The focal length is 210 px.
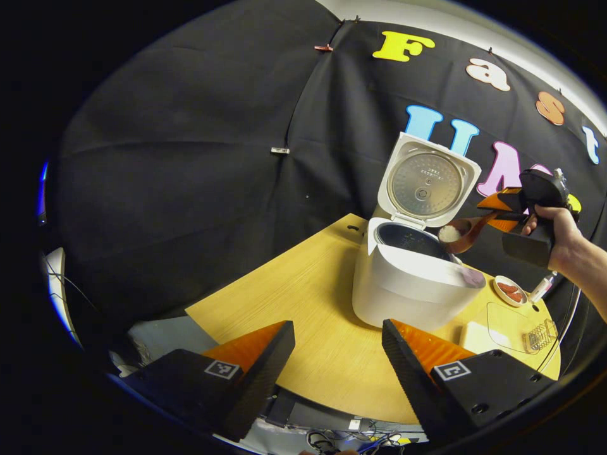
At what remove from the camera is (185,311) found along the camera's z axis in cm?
29.3

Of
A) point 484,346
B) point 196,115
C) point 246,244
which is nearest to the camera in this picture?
point 484,346

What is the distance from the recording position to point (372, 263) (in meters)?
0.298

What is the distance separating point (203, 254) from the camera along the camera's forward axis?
0.798m

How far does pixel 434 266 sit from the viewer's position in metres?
0.262

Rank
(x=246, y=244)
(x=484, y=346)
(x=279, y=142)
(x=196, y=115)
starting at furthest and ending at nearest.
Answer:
(x=246, y=244)
(x=279, y=142)
(x=196, y=115)
(x=484, y=346)

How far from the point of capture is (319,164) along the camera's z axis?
0.928 m

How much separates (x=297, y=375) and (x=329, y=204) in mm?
875

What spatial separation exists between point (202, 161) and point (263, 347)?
0.719m

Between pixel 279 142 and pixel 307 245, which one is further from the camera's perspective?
pixel 279 142

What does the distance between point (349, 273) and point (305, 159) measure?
679mm

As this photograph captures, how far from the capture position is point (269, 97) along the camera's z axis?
66.9 cm

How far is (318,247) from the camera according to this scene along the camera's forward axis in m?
0.589

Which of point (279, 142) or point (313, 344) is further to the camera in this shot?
point (279, 142)

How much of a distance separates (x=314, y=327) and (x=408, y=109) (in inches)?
37.80

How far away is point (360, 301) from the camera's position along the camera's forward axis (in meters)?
0.329

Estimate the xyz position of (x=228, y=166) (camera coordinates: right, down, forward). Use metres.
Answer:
(-0.301, -0.268, 0.726)

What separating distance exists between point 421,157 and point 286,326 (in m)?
0.486

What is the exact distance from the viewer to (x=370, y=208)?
0.917 meters

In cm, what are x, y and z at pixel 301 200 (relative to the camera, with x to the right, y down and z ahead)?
(-1.4, -16.0, 102.9)

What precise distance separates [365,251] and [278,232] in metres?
0.724

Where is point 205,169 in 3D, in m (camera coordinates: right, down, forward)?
(-0.366, -0.240, 0.655)

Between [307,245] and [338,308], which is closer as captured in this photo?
[338,308]
